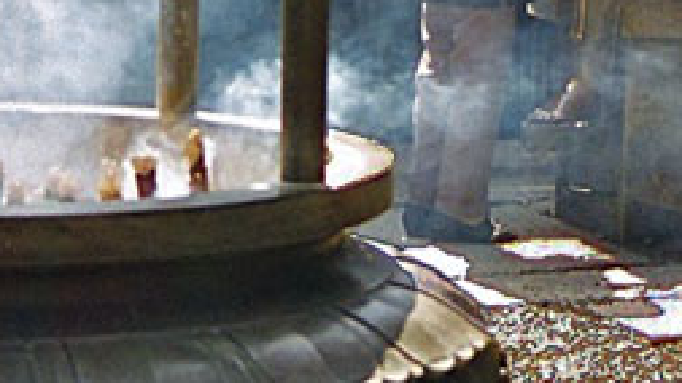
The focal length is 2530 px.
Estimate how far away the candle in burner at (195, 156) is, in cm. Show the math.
Endpoints: (193, 128), (198, 193)
Physical span ≈ 10.2 cm
Span in the image = √((198 − 193)² + (193 − 128)²) = 65 px
Depth = focal length × physical span / span in the image = 2530 × 10.2 / 65 = 397.0 cm
